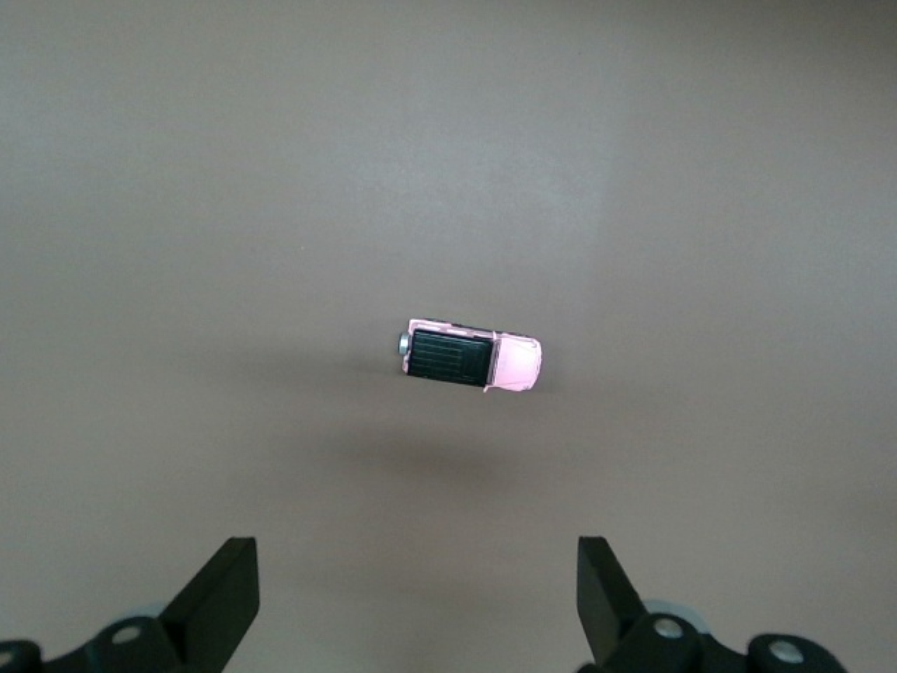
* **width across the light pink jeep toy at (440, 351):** 5 centimetres
